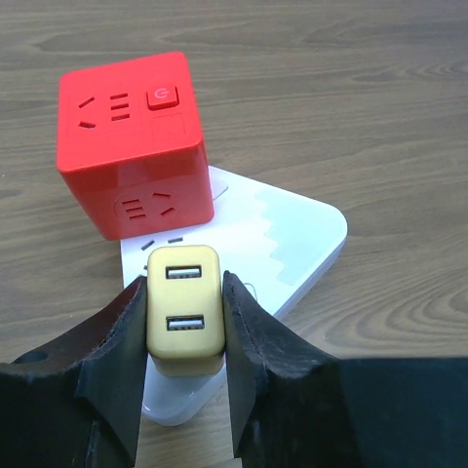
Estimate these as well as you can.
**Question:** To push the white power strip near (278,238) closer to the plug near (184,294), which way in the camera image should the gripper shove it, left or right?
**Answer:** left

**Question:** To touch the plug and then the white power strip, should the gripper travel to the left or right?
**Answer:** right

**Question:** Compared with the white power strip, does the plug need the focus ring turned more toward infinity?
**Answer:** no

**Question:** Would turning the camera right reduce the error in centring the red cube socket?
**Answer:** no

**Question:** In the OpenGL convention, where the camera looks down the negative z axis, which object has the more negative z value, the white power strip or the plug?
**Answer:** the white power strip

